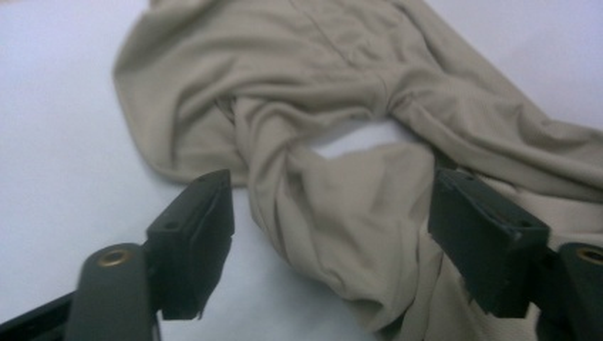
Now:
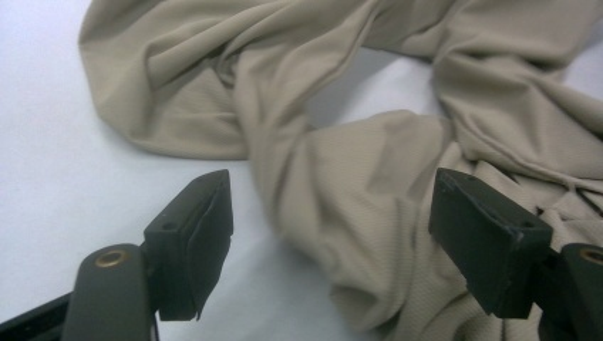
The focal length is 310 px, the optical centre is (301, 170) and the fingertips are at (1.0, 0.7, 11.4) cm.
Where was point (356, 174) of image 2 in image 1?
[358, 199]
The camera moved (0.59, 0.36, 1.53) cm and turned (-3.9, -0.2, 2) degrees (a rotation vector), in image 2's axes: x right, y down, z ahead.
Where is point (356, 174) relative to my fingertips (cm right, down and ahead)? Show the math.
Same point in image 1: (358, 199)
Lens distortion: small
Without the rotation = (358, 199) rotated by (3.9, 0.2, -2) degrees = (360, 176)
Shift in x = 360 - 356 = 4 px, too small to triangulate
Depth by eye: about 10.7 cm
Right of the camera = (x - centre x) * depth / focal length = (356 - 301) * 10.7 / 310 = 1.9 cm
Down from the camera = (y - centre y) * depth / focal length = (174 - 170) * 10.7 / 310 = 0.1 cm
From the fingertips = (right, down, depth) - fingertips = (1.9, 0.1, 10.7) - (1.0, 0.7, 11.4) = (0.9, -0.6, -0.7) cm
Would closing now pinch that exact spot? yes
